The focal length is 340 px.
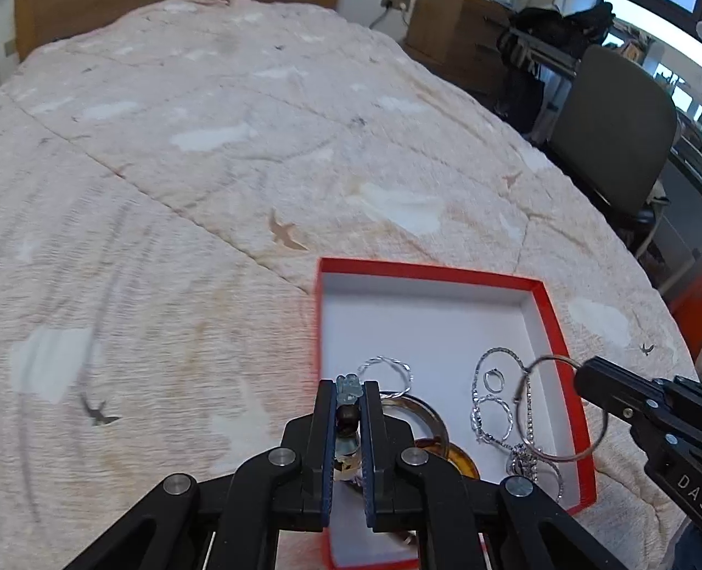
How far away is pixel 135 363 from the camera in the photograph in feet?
0.650

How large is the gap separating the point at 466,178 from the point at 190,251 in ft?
1.160

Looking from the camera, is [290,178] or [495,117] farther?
[495,117]

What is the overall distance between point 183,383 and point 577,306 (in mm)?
380

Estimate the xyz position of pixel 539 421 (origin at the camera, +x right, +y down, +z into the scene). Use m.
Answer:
(0.159, 0.112, 0.236)

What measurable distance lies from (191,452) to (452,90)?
0.798 m

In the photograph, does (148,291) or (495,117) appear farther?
(495,117)

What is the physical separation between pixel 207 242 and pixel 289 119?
280 millimetres

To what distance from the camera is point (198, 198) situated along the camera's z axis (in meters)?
0.312

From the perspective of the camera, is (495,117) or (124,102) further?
(495,117)

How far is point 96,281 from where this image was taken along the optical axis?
0.229 meters

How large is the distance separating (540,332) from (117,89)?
81.9 centimetres

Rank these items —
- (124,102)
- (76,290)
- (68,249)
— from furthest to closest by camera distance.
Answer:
1. (124,102)
2. (68,249)
3. (76,290)

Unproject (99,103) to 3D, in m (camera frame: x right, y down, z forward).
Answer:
(-0.475, -0.356, 0.441)

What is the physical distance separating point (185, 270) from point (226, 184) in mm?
123

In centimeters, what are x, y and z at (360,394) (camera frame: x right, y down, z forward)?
(0.3, 3.8, 11.3)

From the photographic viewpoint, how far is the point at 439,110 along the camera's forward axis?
581mm

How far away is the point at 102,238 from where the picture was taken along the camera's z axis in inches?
10.13

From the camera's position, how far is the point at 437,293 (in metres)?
0.278

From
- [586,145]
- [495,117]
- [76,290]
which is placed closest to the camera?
[76,290]

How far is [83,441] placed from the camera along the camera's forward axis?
0.155m

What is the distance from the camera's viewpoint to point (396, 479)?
0.228 feet

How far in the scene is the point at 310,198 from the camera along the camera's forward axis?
13.36 inches
